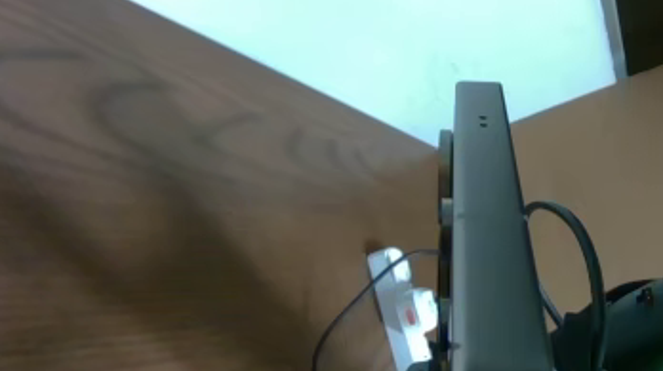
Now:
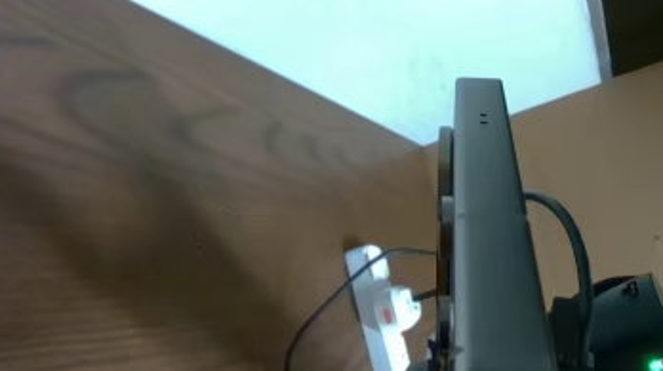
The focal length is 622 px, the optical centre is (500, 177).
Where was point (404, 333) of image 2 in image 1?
[427, 334]
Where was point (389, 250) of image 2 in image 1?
[410, 252]
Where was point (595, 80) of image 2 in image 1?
[610, 80]
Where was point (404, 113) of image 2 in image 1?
[420, 116]
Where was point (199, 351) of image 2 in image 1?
[229, 352]
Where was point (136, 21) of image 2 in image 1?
[162, 33]
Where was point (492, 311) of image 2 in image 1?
on the gripper
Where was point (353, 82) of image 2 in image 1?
[371, 88]
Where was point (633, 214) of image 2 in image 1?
[651, 212]
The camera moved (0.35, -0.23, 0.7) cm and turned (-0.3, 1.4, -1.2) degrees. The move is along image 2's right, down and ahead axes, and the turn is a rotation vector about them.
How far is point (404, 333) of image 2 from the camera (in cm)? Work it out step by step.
In image 1: (427, 334)
Lens distortion: small
Without the rotation = (427, 334) rotated by (0.3, -1.4, 1.2) degrees = (408, 329)
Shift in x = 408 - 404 = 4 px, too small to triangulate
Estimated depth ≈ 79.1 cm
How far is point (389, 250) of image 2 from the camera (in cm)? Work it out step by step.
In image 1: (410, 252)
Lens distortion: small
Without the rotation = (410, 252) rotated by (0.3, -1.4, 1.2) degrees = (393, 247)
Shift in x = 393 - 389 = 4 px, too small to triangulate
Estimated depth ≈ 85.9 cm
